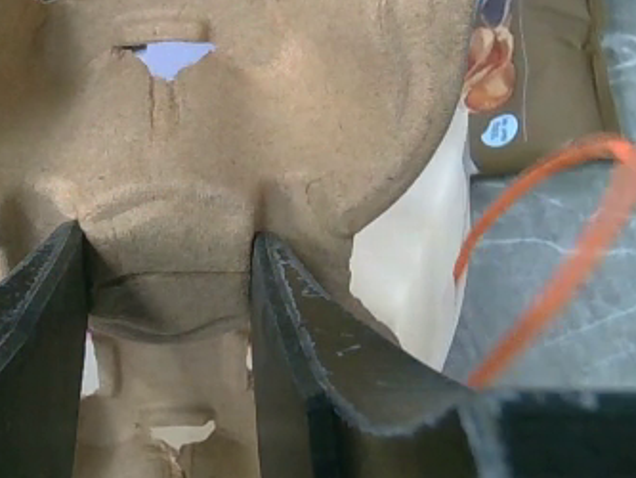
How far away from the viewer does pixel (306, 303) sit? Use centimetres.
10.7 cm
How far away from the viewer does pixel (272, 50) sit? Use centimetres.
15.5 cm
How far away from the viewer does pixel (56, 289) sit? Use centimetres.
10.7 cm
How far away from the viewer does pixel (566, 125) sit? Use centimetres.
51.6 cm
How far away from the viewer does pixel (572, 312) sit? Use centimetres.
49.7 cm
How far away from the viewer does pixel (302, 413) sit? Use centimetres.
8.0 cm
What distance separates pixel (321, 127) from the camera? Use centimetres.
14.5 cm
